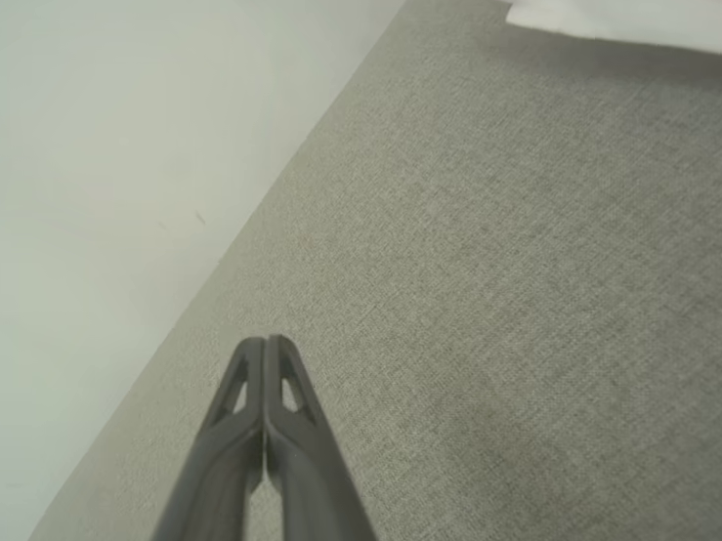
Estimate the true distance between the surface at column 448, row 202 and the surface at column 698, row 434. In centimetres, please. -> roughly 15.0 centimetres
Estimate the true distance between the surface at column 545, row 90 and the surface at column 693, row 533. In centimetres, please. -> roughly 19.3 centimetres
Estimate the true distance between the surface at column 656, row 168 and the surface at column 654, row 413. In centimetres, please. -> roughly 8.6 centimetres
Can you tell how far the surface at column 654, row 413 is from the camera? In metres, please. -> roughly 0.141 metres
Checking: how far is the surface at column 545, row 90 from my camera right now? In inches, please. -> roughly 9.7 inches
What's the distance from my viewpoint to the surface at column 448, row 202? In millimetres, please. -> roughly 253 millimetres
